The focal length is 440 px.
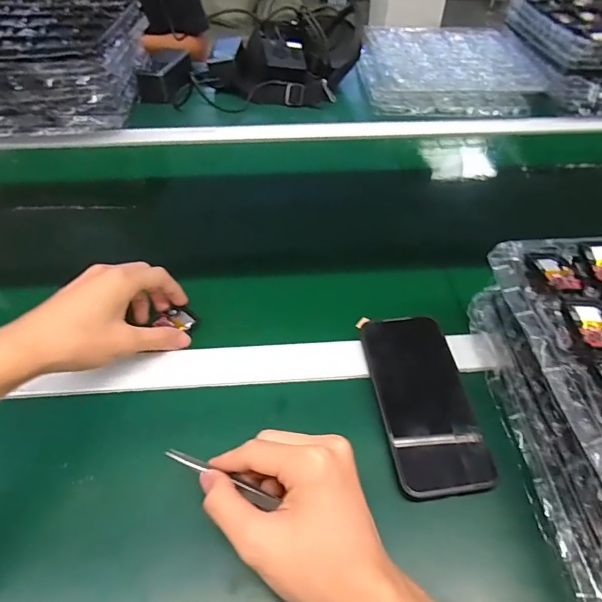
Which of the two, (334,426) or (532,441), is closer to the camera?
(532,441)

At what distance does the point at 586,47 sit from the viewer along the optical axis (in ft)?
2.212

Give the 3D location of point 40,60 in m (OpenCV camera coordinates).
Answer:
(-0.366, -0.339, 0.612)

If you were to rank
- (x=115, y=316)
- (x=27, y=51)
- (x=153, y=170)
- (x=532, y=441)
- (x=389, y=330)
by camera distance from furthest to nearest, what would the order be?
(x=153, y=170)
(x=27, y=51)
(x=389, y=330)
(x=115, y=316)
(x=532, y=441)

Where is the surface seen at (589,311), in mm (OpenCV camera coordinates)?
(215, 8, 325)

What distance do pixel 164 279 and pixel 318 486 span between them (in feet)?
0.815

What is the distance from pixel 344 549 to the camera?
0.246 meters

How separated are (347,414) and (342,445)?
103 mm

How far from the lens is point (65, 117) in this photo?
67.3cm

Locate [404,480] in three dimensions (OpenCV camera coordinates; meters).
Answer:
(0.079, 0.136, 0.330)

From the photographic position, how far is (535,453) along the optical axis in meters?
0.325

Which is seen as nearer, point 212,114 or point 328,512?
point 328,512

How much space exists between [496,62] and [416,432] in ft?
2.517

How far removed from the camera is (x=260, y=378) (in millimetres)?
403

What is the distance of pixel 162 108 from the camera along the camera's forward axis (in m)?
0.772

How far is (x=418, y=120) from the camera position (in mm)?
731

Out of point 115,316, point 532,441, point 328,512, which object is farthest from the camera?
point 115,316

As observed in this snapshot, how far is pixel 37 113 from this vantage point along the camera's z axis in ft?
2.175

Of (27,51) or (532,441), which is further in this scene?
(27,51)

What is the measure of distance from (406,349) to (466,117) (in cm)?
51.2

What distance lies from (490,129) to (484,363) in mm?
501

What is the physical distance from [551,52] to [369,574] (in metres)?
0.872

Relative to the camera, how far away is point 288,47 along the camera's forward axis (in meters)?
0.799
